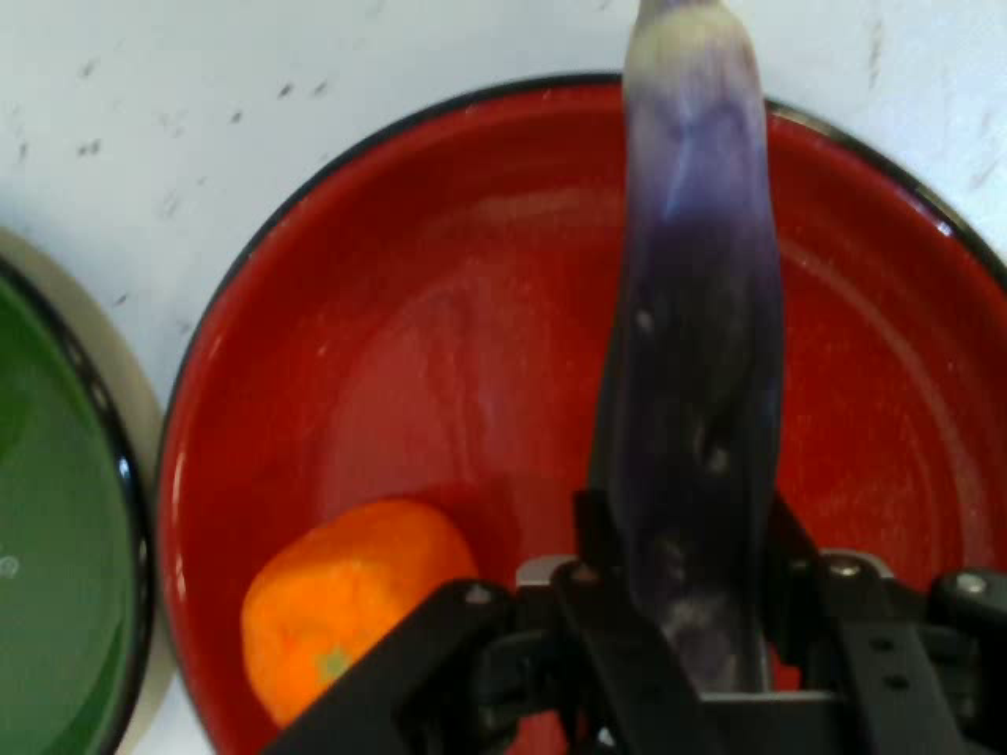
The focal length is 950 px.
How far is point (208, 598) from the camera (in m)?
0.283
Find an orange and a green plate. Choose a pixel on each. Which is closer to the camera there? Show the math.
Orange: at (350, 601), depth ≈ 24.4 cm
Green plate: at (47, 537), depth ≈ 32.3 cm
Compare the depths: 24.4 < 32.3
Closer to the camera: orange
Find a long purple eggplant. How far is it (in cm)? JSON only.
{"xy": [693, 362], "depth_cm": 15.9}
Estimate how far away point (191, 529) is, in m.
0.279
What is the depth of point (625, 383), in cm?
16.5
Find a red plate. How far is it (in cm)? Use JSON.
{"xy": [411, 331], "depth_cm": 28.2}
